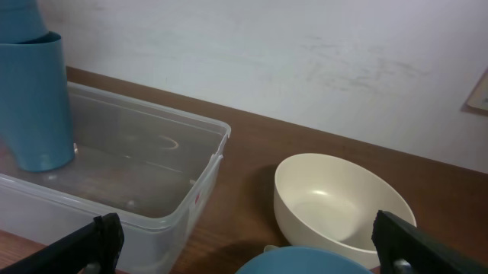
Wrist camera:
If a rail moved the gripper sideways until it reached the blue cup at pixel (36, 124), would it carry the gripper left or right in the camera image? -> left
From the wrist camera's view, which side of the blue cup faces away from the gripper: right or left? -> left
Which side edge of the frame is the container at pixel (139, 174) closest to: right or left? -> left
